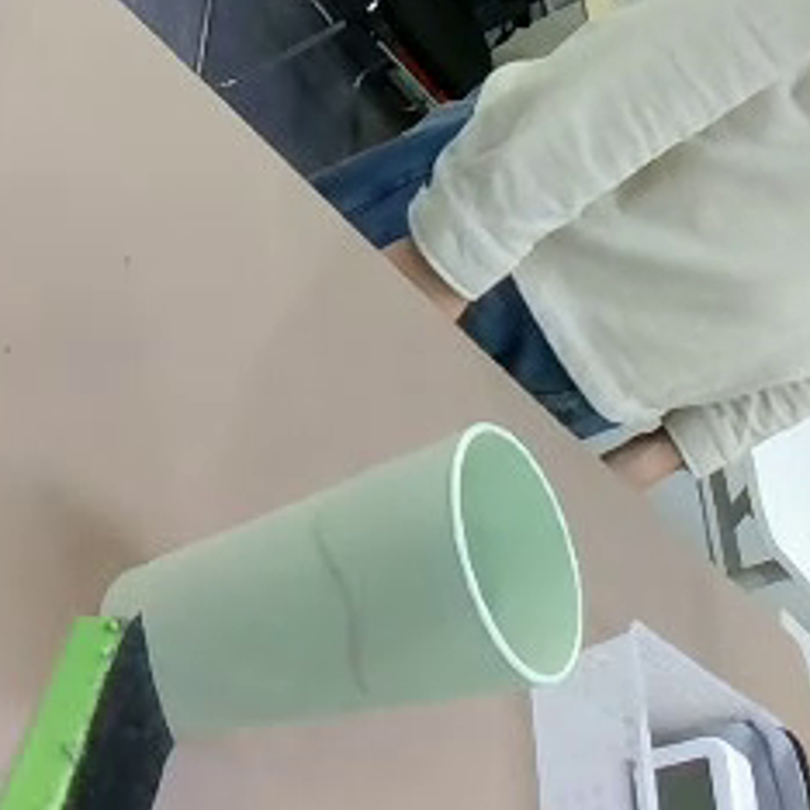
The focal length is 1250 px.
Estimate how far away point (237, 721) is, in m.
0.426
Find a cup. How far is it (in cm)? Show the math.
Pixel: (330, 604)
Edges: (307, 497), (395, 704)
Span in pixels = √((395 - 307)² + (704 - 497)²) = 225 px
Real span ≈ 7.5 cm
Distance = focal length × real span / span in pixels = 1250 × 7.5 / 225 = 41.7 cm
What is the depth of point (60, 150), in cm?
52.4
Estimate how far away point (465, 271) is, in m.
0.840
